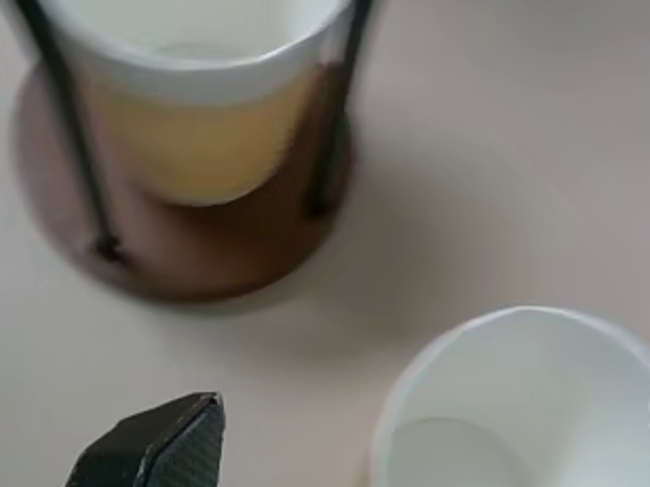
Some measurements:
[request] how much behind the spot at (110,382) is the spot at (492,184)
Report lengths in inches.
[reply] 1.8 in.
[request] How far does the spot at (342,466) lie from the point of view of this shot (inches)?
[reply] 9.8 in.
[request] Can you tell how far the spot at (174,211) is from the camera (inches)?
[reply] 10.3 in.
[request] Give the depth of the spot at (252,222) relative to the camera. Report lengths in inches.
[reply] 10.4 in.
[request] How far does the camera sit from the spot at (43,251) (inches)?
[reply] 10.2 in.
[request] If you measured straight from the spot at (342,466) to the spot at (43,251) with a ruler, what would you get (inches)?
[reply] 4.5 in.
